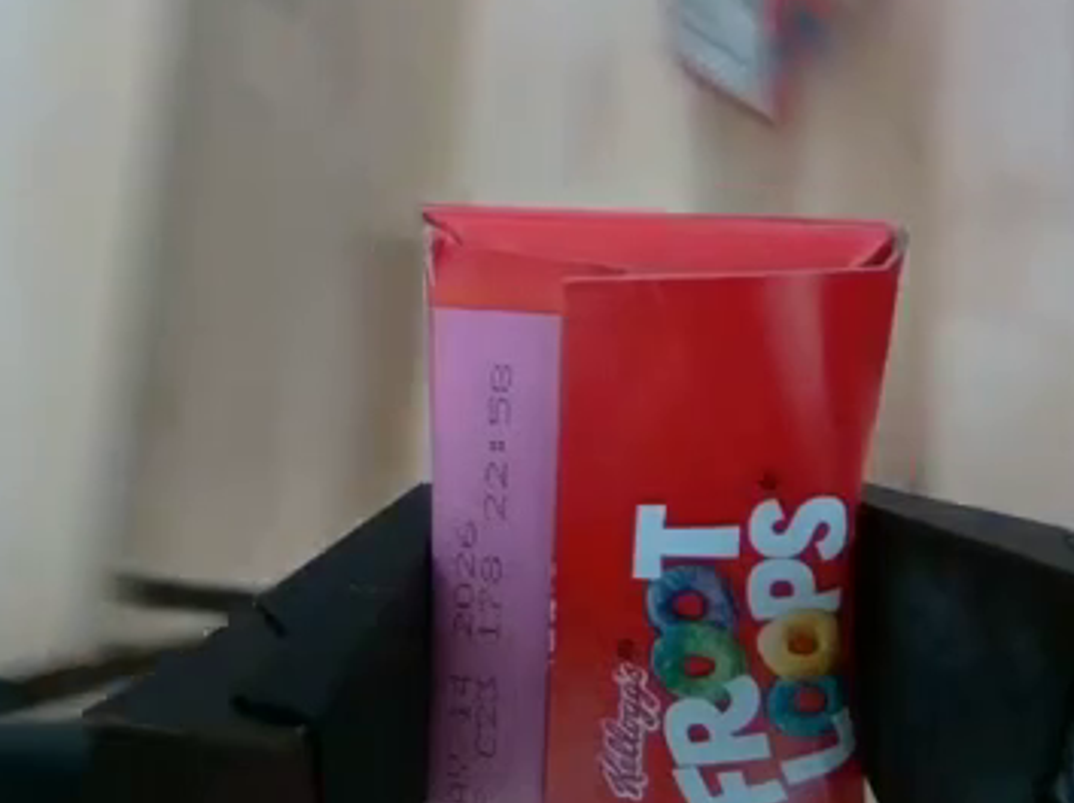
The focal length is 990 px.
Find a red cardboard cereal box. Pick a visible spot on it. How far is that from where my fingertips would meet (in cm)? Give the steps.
Where the fingertips would meet: at (621, 528), depth ~ 11.0 cm
Red cardboard cereal box: at (658, 345), depth ~ 8.1 cm
Ahead = object depth - fingertip depth = 8.1 - 11.0 = -2.9 cm
Right of the fingertips ~ 0.0 cm
Down from the fingertips ~ -2.0 cm
Distance = sqrt(ahead**2 + right**2 + down**2) = sqrt((-2.9)**2 + 0.0**2 + (-2.0)**2) = 3.5 cm
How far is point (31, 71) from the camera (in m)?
0.245
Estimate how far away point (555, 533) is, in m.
0.083
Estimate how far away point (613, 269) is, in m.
0.082
